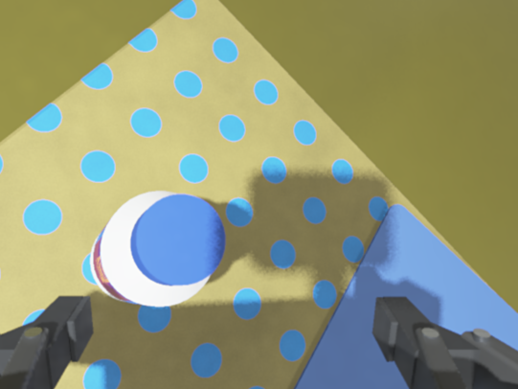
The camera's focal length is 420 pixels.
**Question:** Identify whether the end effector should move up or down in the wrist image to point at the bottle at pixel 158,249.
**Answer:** up

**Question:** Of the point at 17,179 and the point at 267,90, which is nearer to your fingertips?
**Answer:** the point at 17,179

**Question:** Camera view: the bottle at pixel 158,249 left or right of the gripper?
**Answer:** left

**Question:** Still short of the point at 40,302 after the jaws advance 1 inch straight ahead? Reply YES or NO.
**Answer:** YES

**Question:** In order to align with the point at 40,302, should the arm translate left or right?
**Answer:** left

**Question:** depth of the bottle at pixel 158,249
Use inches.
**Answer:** roughly 5.3 inches

